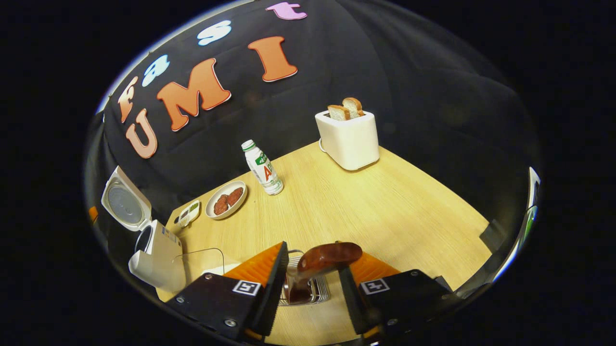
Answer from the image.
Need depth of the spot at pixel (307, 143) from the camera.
roughly 77 cm

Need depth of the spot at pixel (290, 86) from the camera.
roughly 58 cm

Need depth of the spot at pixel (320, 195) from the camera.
roughly 40 cm

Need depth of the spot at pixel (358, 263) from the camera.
roughly 10 cm

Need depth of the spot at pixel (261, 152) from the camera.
roughly 41 cm

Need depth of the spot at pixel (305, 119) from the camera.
roughly 69 cm

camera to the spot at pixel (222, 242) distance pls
roughly 36 cm

